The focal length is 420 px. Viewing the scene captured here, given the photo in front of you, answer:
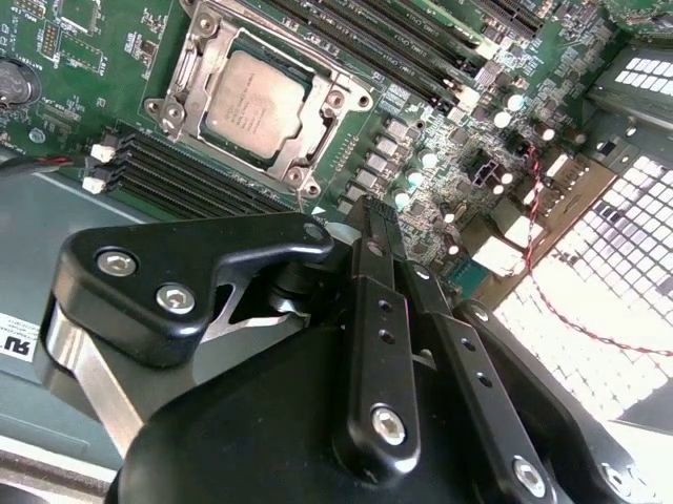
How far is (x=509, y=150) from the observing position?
0.723 ft

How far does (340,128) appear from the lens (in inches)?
8.64

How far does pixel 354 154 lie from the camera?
227mm

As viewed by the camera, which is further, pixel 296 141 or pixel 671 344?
pixel 296 141

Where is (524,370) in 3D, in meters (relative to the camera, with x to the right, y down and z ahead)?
(0.047, 0.030, 0.102)

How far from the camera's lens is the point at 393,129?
212 millimetres

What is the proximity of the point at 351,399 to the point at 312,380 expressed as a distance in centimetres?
1.1

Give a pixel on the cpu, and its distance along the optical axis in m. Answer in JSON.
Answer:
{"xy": [249, 100], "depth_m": 0.205}

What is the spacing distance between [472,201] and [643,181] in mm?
81

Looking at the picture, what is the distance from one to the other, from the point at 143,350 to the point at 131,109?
0.189m

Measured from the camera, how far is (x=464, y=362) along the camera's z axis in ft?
0.284

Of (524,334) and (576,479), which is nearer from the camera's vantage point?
(576,479)

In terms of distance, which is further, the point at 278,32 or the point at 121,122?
the point at 121,122

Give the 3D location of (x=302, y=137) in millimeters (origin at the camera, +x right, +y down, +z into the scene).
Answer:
(-17, -58, 214)

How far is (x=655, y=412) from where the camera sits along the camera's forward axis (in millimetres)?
133

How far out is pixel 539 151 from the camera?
0.221 meters

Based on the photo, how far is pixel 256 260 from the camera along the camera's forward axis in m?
0.098
